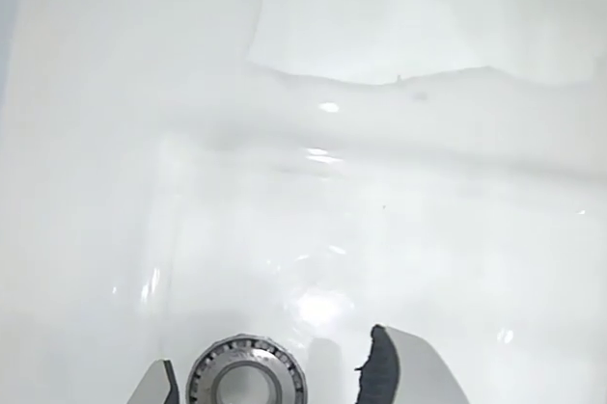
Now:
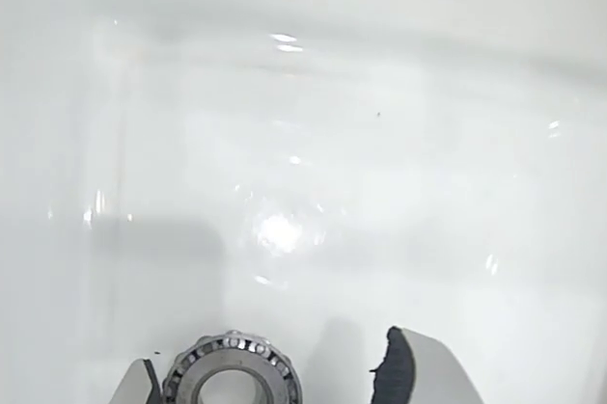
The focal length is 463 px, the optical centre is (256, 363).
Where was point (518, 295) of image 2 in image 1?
[511, 357]
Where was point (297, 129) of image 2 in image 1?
[318, 217]
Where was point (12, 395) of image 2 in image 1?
out of view
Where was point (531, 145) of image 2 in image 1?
[516, 230]
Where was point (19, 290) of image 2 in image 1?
[85, 339]
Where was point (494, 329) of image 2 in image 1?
[491, 386]
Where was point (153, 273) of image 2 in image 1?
[196, 329]
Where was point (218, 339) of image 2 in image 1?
moved
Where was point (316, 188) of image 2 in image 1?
[333, 264]
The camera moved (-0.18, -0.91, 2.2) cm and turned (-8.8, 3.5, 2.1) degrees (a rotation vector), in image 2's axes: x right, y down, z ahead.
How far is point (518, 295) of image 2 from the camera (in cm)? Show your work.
Match in image 1: (511, 357)
Lens distortion: too large to triangulate
Depth ~ 13.9 cm
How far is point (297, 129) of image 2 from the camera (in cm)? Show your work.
Match in image 1: (318, 217)
Lens distortion: small
With the camera's turn undone = (318, 217) rotated by (8.8, -3.5, -2.1) degrees = (285, 134)
Shift in x = 285 - 297 = -12 px
Pixels from centre = 285 - 256 = 29 px
Depth = (focal length * move right - pixels from centre * move ahead) / shift = (463 * (-0.18) - 29 * 2.2) / (-12) = (-83.34 - 63.8) / (-12) = -147.14 / (-12) = 12.3 cm
